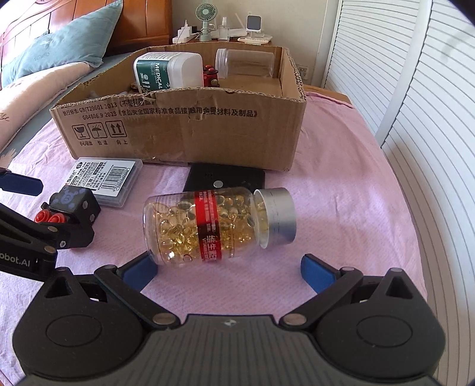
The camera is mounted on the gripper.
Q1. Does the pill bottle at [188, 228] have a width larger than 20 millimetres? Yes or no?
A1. Yes

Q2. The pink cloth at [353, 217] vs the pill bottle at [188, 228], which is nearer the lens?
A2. pill bottle

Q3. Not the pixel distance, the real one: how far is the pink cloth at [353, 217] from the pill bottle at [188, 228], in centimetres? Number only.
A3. 14.3

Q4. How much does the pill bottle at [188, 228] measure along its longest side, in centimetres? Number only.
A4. 9.2

